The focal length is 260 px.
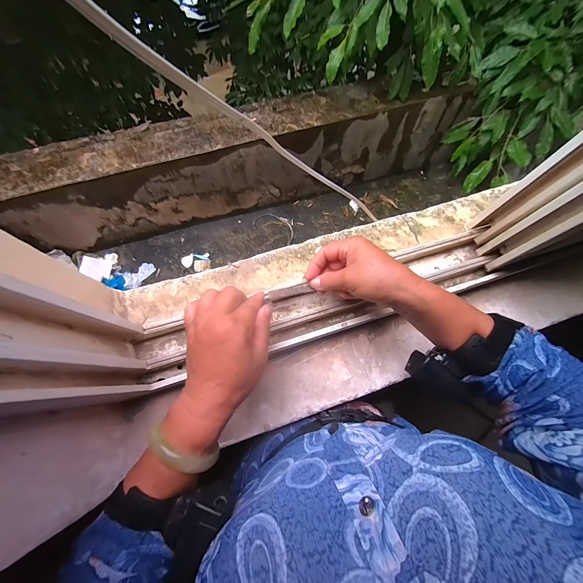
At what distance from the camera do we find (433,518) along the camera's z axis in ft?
0.546

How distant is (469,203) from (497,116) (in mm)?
1290

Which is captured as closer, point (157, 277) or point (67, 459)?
point (67, 459)

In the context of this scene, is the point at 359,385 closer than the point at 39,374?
No

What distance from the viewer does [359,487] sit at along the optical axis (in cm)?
20.5

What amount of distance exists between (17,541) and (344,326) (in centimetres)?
33.1

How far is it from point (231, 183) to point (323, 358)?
4.207 ft

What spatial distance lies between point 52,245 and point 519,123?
245.2 centimetres

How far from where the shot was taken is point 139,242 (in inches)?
57.82

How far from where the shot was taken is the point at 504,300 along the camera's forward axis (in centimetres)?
39.7

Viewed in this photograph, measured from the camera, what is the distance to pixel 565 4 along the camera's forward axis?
1.215m

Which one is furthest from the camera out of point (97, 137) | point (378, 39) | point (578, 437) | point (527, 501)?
point (97, 137)

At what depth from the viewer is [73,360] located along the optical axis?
204mm

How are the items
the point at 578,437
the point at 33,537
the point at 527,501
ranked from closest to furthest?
the point at 527,501, the point at 33,537, the point at 578,437

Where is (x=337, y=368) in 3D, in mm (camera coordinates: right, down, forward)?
(63, 106, 352)

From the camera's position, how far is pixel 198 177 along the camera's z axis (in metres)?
1.251

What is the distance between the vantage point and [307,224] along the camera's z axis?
1.603 metres

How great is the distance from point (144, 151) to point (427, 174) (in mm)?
1802

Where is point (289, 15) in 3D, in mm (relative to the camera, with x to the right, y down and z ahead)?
(-9, -1140, 1055)

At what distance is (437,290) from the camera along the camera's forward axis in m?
0.259

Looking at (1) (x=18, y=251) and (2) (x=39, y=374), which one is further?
(1) (x=18, y=251)

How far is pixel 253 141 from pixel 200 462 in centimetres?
129.9

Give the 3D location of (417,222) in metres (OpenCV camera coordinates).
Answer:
(0.229, -0.125, 0.466)
